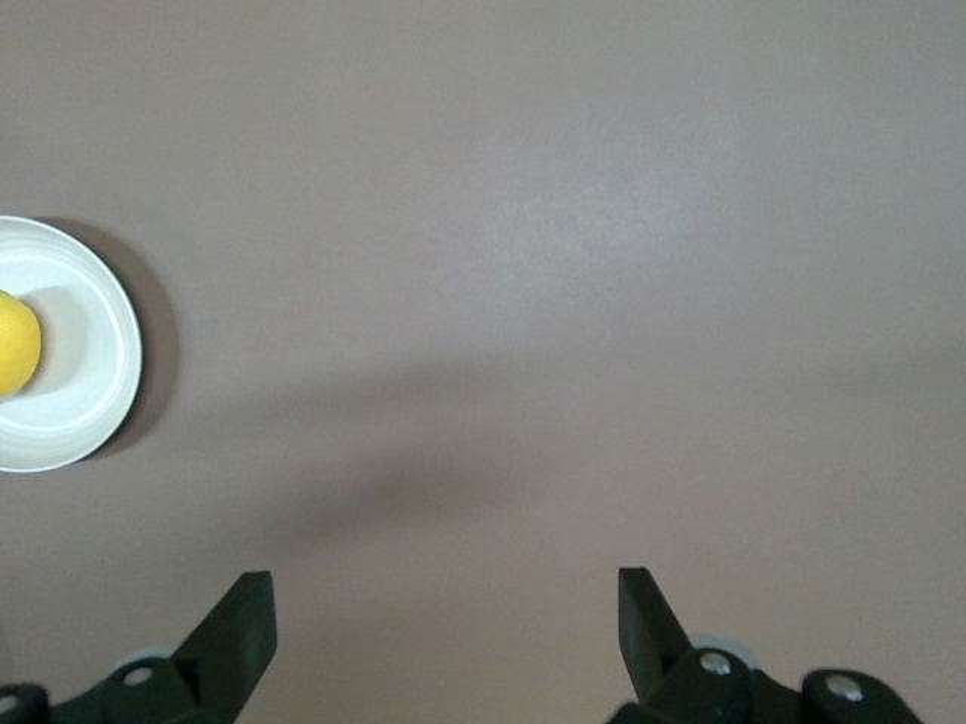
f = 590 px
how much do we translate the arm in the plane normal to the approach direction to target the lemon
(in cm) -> Left 34 centimetres; up 4 centimetres
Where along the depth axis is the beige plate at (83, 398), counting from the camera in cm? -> Roughly 47 centimetres
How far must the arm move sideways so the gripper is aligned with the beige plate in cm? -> Left 31 centimetres
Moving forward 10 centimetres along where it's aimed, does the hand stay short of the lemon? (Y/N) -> Y
